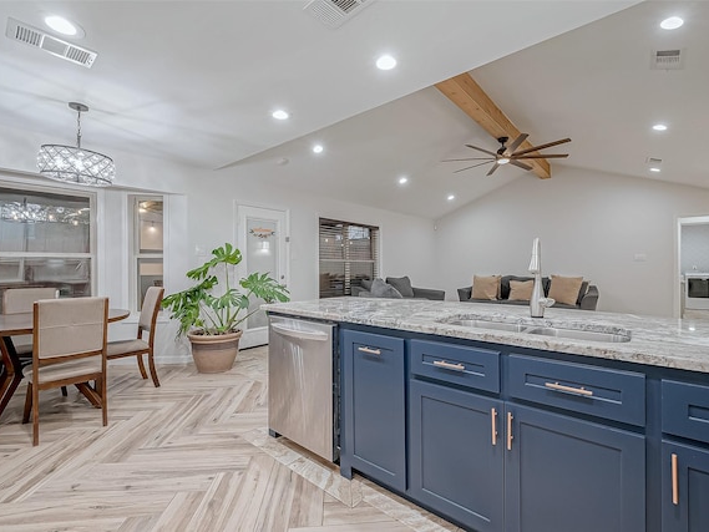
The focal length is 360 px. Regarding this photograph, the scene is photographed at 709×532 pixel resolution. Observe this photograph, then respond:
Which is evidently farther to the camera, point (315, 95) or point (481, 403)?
point (315, 95)

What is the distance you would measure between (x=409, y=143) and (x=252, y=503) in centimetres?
445

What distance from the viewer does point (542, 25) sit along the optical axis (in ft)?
6.09

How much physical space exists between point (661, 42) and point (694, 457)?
8.86 ft

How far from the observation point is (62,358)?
242 cm

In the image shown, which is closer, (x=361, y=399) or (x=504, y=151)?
(x=361, y=399)

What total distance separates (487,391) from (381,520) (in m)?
0.82

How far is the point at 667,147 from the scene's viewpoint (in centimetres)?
458

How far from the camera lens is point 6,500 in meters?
1.77

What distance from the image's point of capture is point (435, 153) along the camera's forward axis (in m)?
5.53

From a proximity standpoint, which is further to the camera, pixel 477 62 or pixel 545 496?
pixel 477 62

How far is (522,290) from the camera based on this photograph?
6.56 m

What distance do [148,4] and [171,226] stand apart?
116 inches

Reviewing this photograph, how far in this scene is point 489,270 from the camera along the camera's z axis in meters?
8.19

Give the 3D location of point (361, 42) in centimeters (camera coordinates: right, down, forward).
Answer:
(4, -122, 198)

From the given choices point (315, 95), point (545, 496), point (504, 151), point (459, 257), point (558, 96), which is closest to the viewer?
point (545, 496)

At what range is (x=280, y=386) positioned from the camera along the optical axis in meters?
2.32

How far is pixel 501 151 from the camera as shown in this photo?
4.80m

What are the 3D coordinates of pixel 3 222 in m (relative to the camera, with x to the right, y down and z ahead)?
(-3.38, -0.42, 3.35)

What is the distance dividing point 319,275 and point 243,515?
440 cm

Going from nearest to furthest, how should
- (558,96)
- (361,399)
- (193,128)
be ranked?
(361,399) < (193,128) < (558,96)

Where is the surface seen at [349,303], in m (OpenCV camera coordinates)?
(-0.04, 0.27, 2.56)

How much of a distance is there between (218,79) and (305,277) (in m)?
3.63
